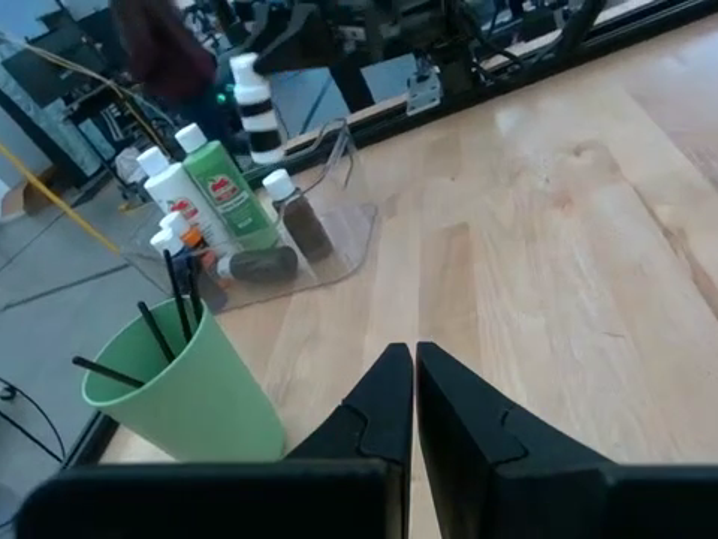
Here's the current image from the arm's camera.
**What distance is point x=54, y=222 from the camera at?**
5143 millimeters.

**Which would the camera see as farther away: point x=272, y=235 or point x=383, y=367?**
Point x=272, y=235.

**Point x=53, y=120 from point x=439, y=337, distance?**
5204 millimeters.

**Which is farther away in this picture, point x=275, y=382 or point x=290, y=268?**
Point x=290, y=268.

